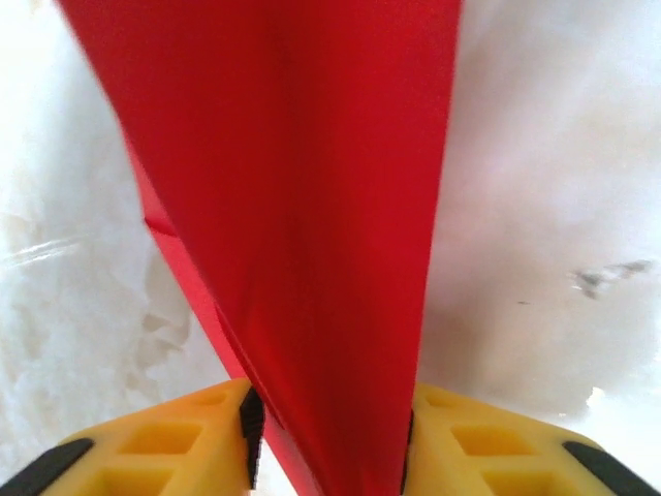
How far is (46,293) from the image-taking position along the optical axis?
0.185 metres

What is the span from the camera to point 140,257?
0.146m

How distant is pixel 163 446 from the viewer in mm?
72

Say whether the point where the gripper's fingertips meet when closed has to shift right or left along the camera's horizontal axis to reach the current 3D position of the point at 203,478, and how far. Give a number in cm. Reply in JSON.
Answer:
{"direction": "left", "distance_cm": 1.8}

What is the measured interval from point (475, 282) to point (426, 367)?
0.027m

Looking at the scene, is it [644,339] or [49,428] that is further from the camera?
[49,428]

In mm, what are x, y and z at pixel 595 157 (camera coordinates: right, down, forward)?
(52, -18, 77)

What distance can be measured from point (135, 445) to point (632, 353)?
3.81 inches

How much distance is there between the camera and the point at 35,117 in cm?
15.2

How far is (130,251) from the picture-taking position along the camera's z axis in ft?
0.487

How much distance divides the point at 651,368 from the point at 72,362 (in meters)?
0.218

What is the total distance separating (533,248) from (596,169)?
0.062 ft

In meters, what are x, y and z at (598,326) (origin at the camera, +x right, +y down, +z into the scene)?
(0.057, 0.016, 0.084)

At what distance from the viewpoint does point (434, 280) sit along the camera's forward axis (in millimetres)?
98

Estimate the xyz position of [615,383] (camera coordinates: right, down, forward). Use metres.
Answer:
(0.062, 0.028, 0.086)

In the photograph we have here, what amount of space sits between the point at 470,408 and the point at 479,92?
62 mm

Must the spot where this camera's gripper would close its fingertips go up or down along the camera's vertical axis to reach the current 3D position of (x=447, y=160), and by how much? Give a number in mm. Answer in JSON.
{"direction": "up", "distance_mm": 54}

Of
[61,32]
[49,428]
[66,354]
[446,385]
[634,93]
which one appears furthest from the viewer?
[49,428]

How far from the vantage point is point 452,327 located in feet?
0.325

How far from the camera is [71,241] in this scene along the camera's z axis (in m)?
0.164

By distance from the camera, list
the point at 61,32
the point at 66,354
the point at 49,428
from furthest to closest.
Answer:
the point at 49,428, the point at 66,354, the point at 61,32

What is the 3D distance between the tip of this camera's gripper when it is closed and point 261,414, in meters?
0.016

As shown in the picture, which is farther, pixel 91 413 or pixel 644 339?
pixel 91 413

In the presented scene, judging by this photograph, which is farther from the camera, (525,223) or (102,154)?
(102,154)

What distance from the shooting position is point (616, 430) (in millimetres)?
88

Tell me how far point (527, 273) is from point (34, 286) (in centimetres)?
20.7

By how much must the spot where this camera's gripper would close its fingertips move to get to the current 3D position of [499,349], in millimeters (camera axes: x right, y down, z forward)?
(41, -11, 2)
